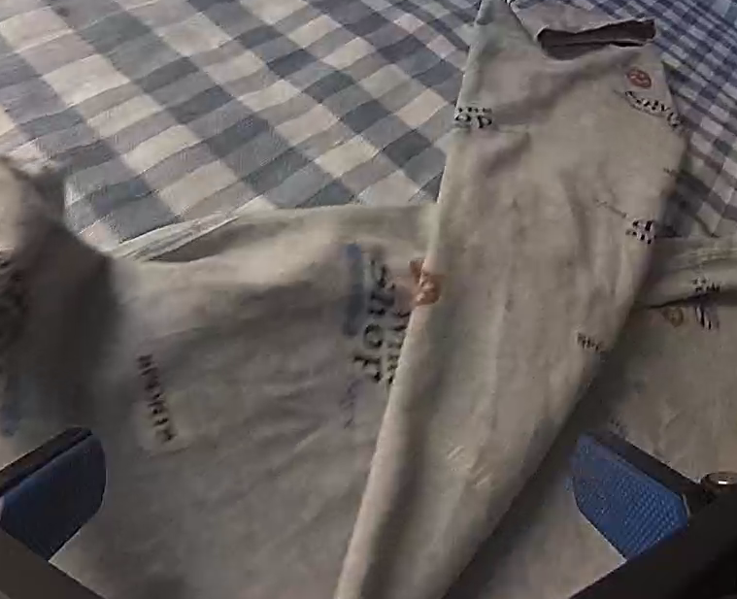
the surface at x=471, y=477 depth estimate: 21.2 cm.
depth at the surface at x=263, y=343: 21.7 cm.
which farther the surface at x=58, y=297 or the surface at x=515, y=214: The surface at x=515, y=214.
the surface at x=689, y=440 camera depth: 26.2 cm.
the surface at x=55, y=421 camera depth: 17.6 cm.
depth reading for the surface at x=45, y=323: 18.1 cm.
